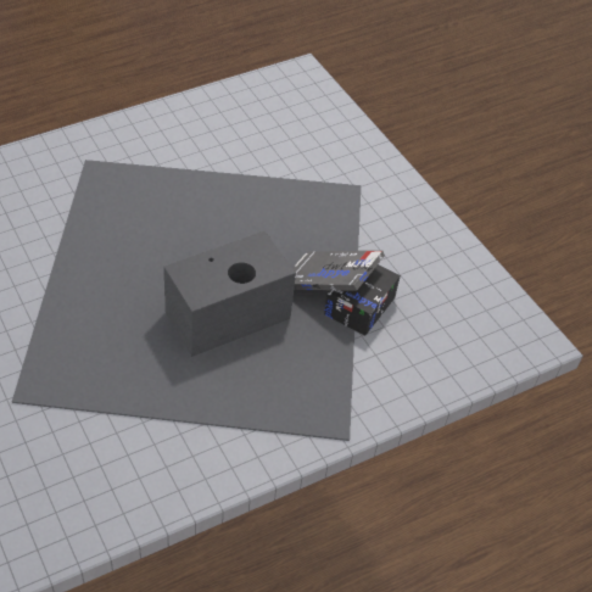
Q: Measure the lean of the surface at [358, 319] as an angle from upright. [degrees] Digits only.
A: 0
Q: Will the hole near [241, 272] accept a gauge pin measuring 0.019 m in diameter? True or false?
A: True.
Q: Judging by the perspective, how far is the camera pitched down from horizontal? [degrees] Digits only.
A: 49
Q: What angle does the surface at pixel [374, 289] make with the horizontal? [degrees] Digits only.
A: 0
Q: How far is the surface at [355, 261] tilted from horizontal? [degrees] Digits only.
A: 33
